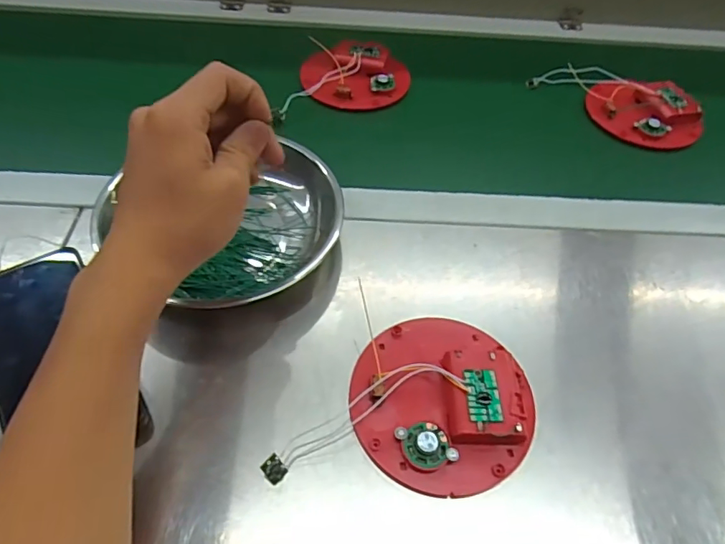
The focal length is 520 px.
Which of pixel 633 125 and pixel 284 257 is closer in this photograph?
pixel 284 257

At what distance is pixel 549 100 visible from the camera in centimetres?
60.0

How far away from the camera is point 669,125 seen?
0.562 meters

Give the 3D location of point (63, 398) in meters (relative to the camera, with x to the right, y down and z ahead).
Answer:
(-0.144, 0.061, 0.249)

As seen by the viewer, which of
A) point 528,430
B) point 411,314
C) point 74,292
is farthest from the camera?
point 411,314

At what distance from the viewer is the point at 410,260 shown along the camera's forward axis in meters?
0.434

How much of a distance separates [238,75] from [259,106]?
0.072 ft

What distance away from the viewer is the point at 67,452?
24.4 cm

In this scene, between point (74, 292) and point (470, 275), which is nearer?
point (74, 292)

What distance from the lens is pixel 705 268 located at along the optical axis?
45.3 centimetres

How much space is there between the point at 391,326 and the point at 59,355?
21.2 centimetres

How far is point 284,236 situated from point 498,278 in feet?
0.596

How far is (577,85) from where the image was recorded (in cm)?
59.9

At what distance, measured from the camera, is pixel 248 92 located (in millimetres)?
310

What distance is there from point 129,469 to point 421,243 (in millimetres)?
278

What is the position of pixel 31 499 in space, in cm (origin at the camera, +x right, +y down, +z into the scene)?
(-14.9, 10.2, 23.2)

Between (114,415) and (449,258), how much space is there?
28.0 cm

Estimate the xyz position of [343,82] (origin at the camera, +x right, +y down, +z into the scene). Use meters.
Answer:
(-0.021, -0.206, 0.564)

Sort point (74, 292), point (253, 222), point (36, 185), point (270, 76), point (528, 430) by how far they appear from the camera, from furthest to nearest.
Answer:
point (270, 76)
point (36, 185)
point (253, 222)
point (528, 430)
point (74, 292)

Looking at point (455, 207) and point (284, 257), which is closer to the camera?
point (284, 257)

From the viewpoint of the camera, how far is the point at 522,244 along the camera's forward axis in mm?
451

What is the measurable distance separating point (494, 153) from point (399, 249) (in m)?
0.213

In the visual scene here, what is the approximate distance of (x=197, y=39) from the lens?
0.962 meters
